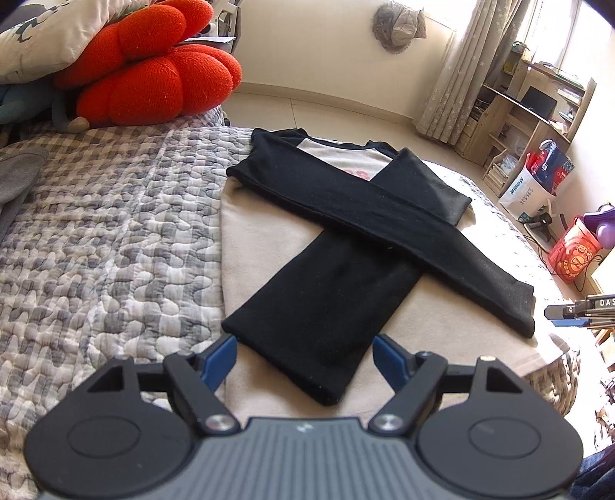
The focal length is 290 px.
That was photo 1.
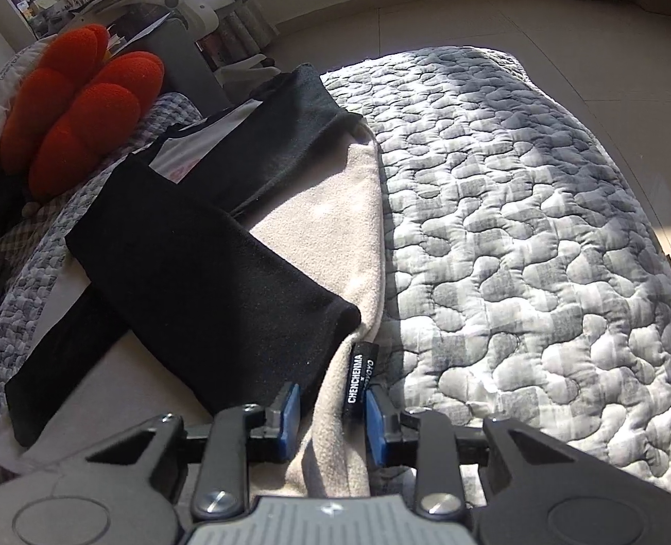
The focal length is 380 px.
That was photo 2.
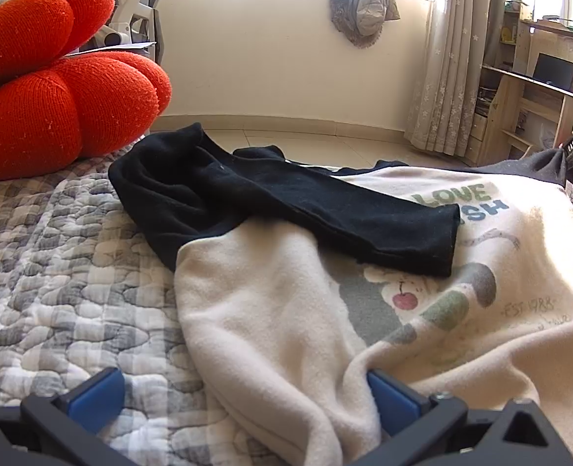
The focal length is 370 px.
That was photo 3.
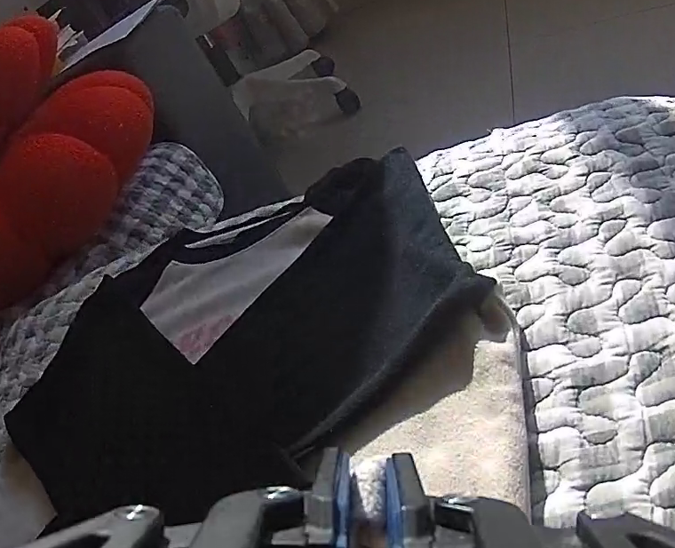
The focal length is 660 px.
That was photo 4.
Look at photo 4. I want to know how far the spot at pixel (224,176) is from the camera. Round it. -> Close to 97 cm.
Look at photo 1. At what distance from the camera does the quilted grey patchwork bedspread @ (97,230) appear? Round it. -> Close to 24 cm.
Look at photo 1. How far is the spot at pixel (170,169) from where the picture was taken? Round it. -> About 31 cm.
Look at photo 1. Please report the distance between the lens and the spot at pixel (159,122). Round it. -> Depth: 41 cm.
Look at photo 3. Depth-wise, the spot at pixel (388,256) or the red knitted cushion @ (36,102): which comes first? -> The spot at pixel (388,256) is closest.
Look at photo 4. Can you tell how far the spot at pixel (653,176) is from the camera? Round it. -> Its depth is about 34 cm.
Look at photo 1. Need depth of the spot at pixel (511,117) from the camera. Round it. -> I'd estimate 169 cm.
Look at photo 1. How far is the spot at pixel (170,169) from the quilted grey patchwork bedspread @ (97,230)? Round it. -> Straight line: 12 cm.
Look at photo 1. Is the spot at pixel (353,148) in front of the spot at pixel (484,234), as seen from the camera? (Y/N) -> N.
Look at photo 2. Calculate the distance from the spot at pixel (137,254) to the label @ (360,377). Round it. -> Roughly 23 cm in a straight line.
